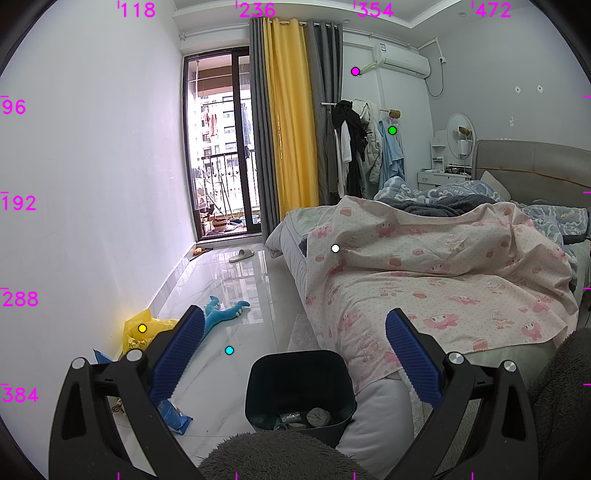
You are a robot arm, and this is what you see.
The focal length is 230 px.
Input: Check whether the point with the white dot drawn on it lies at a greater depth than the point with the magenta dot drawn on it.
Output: No.
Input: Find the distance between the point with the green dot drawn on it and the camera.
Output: 195.7 cm.
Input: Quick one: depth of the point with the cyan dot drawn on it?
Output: 89.0 cm.
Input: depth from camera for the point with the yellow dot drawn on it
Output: 76.3 cm.
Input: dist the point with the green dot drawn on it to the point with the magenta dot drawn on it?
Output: 88.8 cm.
